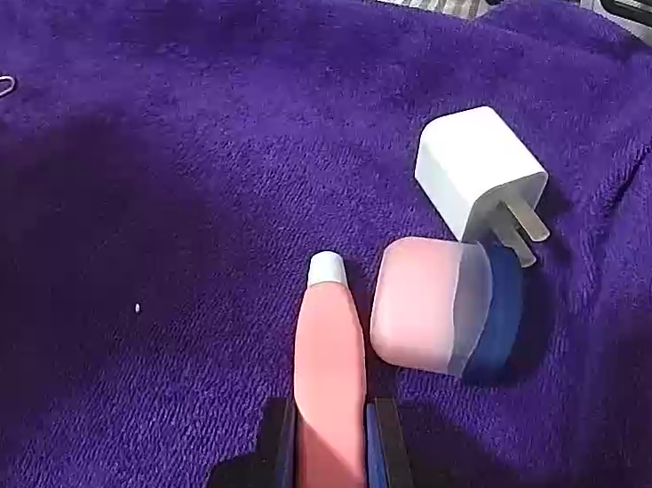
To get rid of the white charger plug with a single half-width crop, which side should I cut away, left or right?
right

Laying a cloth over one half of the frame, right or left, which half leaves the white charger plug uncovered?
left

